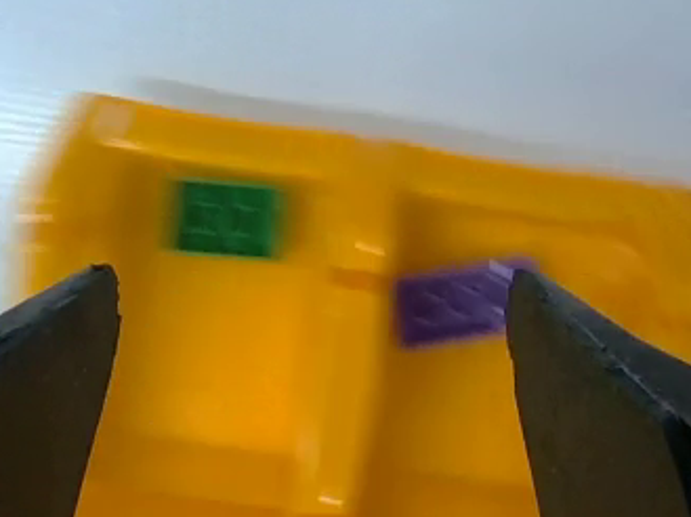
Query: If the green brick at pixel column 225, row 217 drifted to the right in the image and the purple brick at pixel column 458, row 303 didn't move, would the two get closer horizontally?
Result: yes
Query: If the purple brick at pixel column 458, row 303 stays put and the green brick at pixel column 225, row 217 is nudged sideways toward it, is the green brick at pixel column 225, row 217 nudged left or right?
Result: right
Query: Working up from the photo's lower edge, would the purple brick at pixel column 458, row 303 be met later than the green brick at pixel column 225, row 217?
Result: no
Query: If y grows downward from the top of the photo, does the green brick at pixel column 225, row 217 have a smaller y than the purple brick at pixel column 458, row 303?
Result: yes
